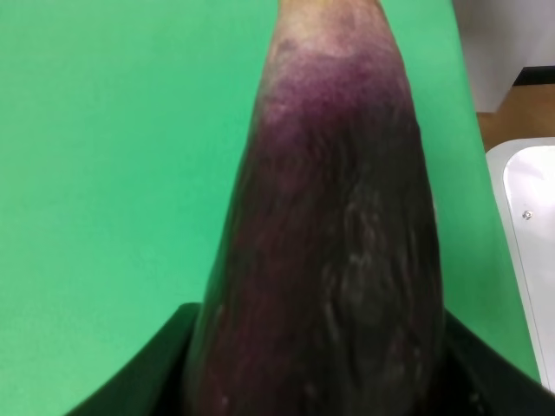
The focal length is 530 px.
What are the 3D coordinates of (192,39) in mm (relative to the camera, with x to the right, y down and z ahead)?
(-64, -125, 400)

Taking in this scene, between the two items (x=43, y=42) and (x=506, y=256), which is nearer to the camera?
(x=506, y=256)

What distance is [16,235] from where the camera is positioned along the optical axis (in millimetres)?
348

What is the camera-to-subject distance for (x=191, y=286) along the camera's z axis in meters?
0.333

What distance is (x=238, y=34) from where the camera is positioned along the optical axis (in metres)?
0.402

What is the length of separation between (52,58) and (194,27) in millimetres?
108

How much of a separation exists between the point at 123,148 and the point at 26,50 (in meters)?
0.116

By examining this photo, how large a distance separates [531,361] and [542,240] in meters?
0.158

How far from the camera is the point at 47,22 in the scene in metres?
0.409

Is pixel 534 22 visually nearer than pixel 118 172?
No

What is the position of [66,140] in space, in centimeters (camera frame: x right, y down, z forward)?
(-14.7, -4.5, 37.3)

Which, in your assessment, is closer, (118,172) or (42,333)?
(42,333)

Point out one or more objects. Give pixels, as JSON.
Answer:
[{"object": "eggplant", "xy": [329, 261]}]

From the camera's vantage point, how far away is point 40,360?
0.320m

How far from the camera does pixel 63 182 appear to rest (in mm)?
361

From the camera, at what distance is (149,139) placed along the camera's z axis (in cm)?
37.1

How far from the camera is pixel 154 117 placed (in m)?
0.378

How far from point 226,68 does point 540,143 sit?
28.6 centimetres
